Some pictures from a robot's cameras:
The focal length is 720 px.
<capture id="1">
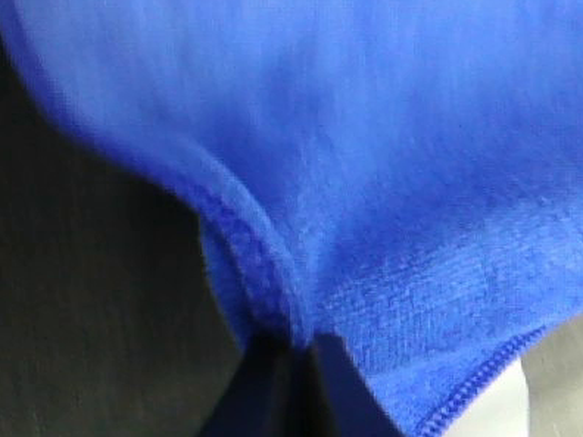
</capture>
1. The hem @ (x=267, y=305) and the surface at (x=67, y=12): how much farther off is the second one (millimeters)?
approx. 39 millimetres
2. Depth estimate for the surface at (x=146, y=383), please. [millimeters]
approx. 201 millimetres
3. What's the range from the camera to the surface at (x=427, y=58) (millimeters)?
approx. 188 millimetres
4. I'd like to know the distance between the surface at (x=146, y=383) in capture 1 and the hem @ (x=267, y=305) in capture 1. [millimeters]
approx. 93 millimetres
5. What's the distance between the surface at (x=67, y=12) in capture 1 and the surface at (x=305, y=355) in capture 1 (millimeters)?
approx. 98 millimetres
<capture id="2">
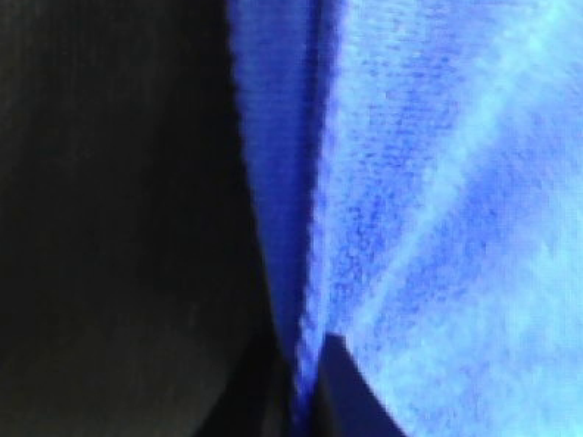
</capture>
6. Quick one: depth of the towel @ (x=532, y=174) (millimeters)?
approx. 130 millimetres
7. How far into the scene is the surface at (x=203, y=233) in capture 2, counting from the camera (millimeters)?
approx. 116 millimetres
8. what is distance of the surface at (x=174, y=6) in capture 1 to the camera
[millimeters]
approx. 167 millimetres
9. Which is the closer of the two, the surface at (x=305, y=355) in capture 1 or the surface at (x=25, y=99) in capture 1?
the surface at (x=305, y=355) in capture 1
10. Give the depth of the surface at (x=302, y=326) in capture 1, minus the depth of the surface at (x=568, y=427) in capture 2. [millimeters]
-36 millimetres
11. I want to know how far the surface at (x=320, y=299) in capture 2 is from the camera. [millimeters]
approx. 119 millimetres
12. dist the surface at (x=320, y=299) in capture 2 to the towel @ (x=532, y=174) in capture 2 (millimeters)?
approx. 45 millimetres
